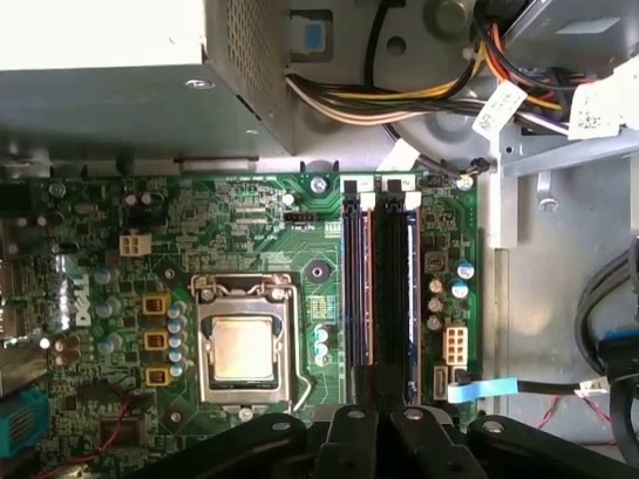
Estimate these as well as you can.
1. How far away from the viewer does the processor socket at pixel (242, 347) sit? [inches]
The camera is 9.2 inches from the processor socket at pixel (242, 347).
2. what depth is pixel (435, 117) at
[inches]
9.4 inches, roughly.
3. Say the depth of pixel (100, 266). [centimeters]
That's 24.0 centimeters.
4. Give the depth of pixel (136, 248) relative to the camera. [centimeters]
That's 23.1 centimeters.
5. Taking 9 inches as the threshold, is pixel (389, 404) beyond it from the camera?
no
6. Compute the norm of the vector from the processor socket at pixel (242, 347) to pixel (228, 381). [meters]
0.019 meters
